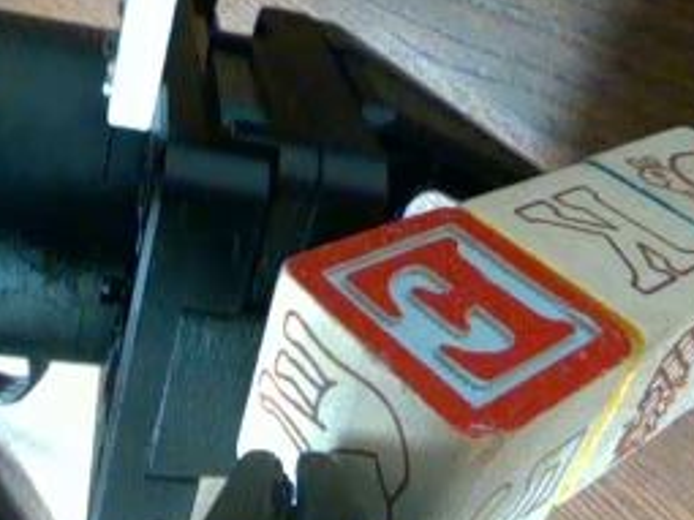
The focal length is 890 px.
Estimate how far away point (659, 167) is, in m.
0.13
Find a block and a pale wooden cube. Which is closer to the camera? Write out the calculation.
Block: at (444, 363), depth ~ 8.7 cm
Pale wooden cube: at (673, 281), depth ~ 10.8 cm
Compare the depths: 8.7 < 10.8
Closer: block
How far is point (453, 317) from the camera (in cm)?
9.3
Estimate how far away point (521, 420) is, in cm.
8.3
